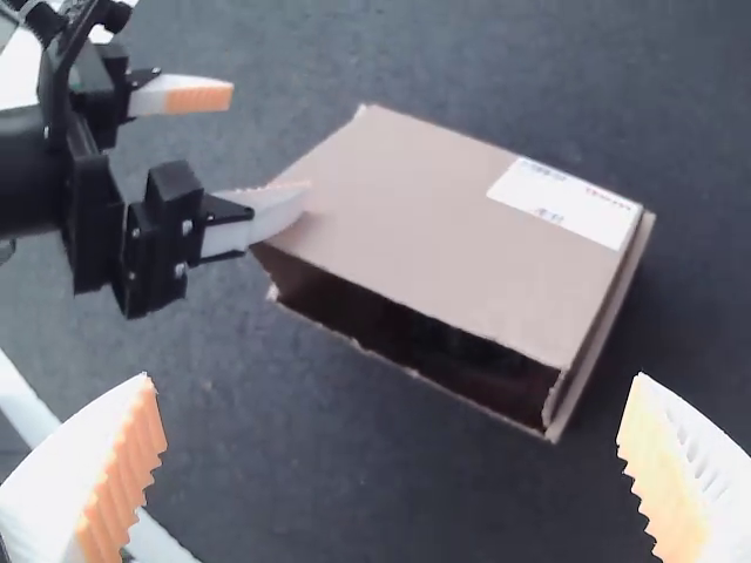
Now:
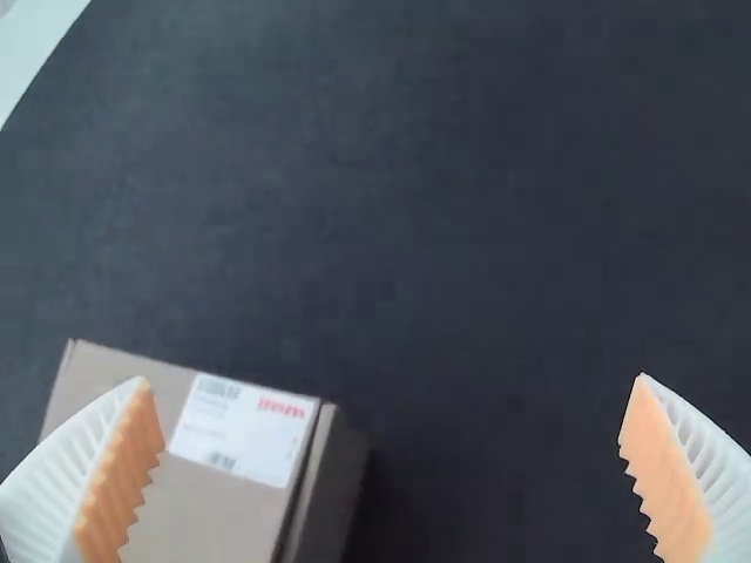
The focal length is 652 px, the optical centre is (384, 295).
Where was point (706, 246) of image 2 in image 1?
out of view
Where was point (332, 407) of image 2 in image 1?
[652, 216]
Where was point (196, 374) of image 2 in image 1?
[516, 157]
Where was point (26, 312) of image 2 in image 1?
[260, 70]
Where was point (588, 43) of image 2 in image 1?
out of view
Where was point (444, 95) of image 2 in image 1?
out of view
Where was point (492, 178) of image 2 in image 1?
out of view
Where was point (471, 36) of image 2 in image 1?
out of view
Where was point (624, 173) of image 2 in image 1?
out of view
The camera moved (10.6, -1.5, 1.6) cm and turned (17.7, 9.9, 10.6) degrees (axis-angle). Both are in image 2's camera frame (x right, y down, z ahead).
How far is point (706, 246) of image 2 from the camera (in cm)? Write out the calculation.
Same point in image 1: out of view, so can't triangulate
Depth by eye: about 39.6 cm
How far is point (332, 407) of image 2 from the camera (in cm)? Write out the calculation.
Same point in image 1: (652, 216)
Lens distortion: too large to triangulate
Depth by eye: about 30.8 cm
